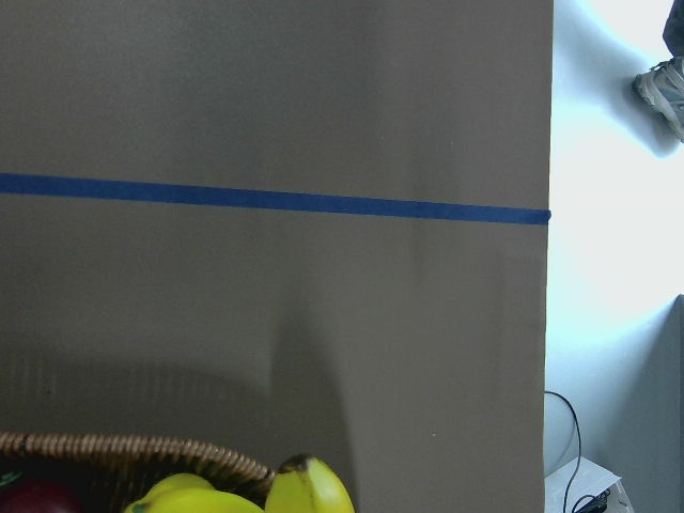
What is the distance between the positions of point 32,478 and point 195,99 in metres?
0.202

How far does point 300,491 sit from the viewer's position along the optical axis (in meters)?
0.194

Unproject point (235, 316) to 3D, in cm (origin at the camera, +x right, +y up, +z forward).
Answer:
(-6.0, -3.5, 27.8)

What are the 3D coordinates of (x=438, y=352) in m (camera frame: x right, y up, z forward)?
(0.060, -0.061, 0.309)

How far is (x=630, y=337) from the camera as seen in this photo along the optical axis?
1426mm

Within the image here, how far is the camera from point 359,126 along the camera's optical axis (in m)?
0.298

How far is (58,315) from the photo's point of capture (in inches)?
10.10

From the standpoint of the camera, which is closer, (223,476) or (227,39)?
(223,476)

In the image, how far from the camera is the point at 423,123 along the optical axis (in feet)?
1.011

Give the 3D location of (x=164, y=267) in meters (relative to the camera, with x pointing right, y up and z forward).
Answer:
(-0.097, -0.007, 0.270)

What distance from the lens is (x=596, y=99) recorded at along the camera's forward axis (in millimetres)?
1392

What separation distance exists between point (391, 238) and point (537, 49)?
164mm

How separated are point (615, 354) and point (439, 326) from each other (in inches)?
52.70

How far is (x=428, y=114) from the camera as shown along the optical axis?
309mm

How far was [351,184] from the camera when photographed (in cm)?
29.6

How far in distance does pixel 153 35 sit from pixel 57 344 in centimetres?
17.4

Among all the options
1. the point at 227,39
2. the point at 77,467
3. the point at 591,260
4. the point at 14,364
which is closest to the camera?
the point at 77,467

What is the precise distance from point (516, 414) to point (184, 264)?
22.9 centimetres

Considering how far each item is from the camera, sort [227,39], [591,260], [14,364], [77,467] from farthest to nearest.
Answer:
1. [591,260]
2. [227,39]
3. [14,364]
4. [77,467]

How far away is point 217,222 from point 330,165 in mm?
74

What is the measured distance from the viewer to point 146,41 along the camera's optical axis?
10.61 inches

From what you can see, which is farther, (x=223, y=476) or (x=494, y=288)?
(x=494, y=288)

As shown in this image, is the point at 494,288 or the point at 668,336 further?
the point at 668,336
